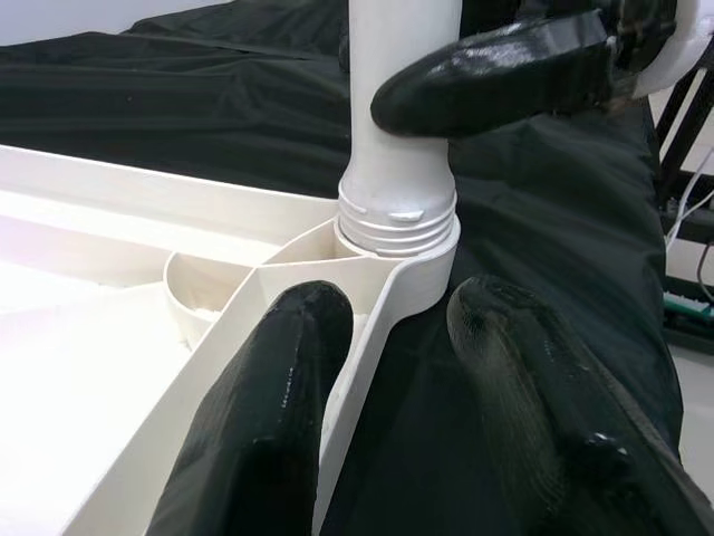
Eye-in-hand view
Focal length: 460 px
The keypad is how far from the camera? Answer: The camera can't see the keypad from here.
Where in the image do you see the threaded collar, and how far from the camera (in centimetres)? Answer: (395, 219), 17.6 centimetres
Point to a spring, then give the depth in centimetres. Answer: I can't answer that: there isn't a spring in the photo.
